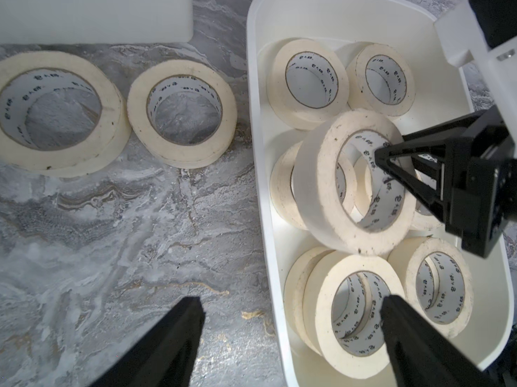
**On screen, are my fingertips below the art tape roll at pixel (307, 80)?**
Yes.

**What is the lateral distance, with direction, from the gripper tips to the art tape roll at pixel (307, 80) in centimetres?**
2.5 centimeters to the right.

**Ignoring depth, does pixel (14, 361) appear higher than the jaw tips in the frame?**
No.

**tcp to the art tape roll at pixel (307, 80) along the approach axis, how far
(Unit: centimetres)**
32.7 centimeters.

